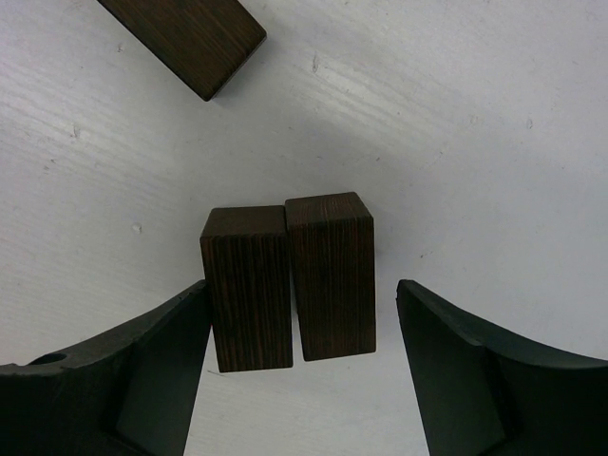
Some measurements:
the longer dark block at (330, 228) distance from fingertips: 0.032 m.
